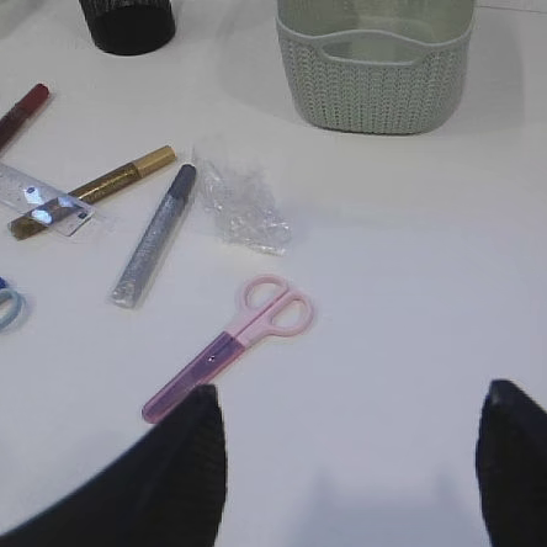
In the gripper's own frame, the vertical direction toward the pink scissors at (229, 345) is down.
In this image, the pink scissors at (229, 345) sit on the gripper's left.
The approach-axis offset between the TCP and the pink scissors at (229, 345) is 225mm.
